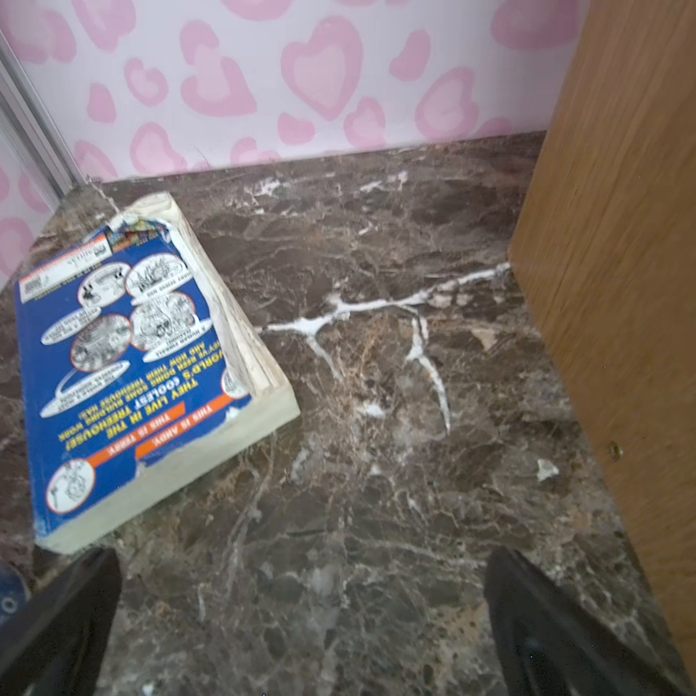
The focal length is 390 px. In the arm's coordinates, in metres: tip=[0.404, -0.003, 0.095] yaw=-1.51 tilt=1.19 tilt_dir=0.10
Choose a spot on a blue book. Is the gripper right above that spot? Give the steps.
Blue book: at (129, 367)
Going straight down, the gripper lands at: (321, 622)
Offset right in the picture ≈ -0.098 m
Offset up in the picture ≈ 0.107 m
Picture right, in the arm's axes = (cos(yaw), sin(yaw)) = (cos(-1.51), sin(-1.51)) = (0.061, -0.998)
Picture up, in the arm's axes = (-sin(yaw), cos(yaw)) = (0.998, 0.061)
Move = offset right · picture right + offset up · picture up = -0.098 · (0.061, -0.998) + 0.107 · (0.998, 0.061) = (0.101, 0.104) m
New position = tip + move = (0.404, -0.003) + (0.101, 0.104) = (0.505, 0.101) m
Length of the move = √(0.101² + 0.104²) = 0.145 m
Lined up (within 0.02 m)? 0.145 ≥ 0.02, so no
